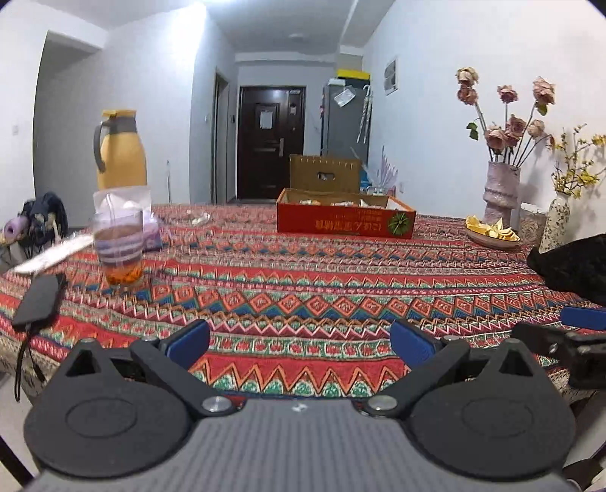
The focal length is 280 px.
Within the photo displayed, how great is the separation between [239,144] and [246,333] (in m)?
4.97

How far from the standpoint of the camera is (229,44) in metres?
3.42

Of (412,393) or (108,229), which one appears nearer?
(412,393)

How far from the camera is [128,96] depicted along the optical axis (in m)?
2.41

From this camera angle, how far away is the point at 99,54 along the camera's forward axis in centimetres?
215.8

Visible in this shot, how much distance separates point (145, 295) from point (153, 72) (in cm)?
318.6

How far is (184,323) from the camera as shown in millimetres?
297

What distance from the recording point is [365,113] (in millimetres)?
3005

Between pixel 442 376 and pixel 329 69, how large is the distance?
209.00 inches

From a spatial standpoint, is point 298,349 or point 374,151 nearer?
point 298,349

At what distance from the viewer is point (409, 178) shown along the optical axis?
1951mm

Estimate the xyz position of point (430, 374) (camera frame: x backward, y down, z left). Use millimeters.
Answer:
(-70, 35, -37)

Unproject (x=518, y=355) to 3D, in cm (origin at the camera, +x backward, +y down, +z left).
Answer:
(-7.0, 3.5, -7.3)

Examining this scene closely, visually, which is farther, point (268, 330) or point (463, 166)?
point (463, 166)

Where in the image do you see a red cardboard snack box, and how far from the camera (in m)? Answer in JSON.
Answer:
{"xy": [345, 219], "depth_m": 0.638}

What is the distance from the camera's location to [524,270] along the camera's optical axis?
48.6 cm

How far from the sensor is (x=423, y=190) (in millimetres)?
1725

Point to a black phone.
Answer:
(38,302)

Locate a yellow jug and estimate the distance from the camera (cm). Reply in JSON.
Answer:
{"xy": [119, 151], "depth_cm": 54.3}

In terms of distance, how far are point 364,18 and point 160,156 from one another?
275.9 cm
